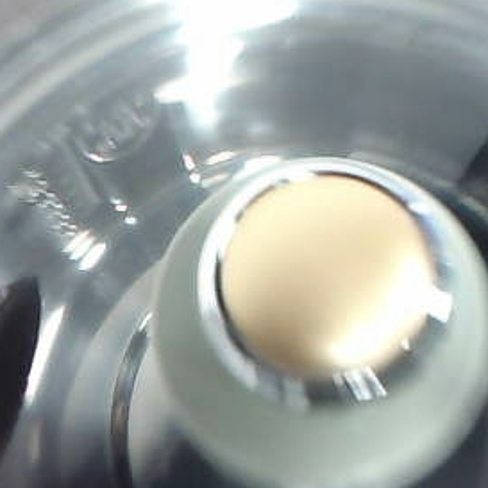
Query: Can you tell whether the knob at x=331, y=322 is broader than 80 mm? (yes/no)
Result: no
Query: camera to the knob at x=331, y=322 distance pls
In mm, please. Leave out the unit.
Result: 146
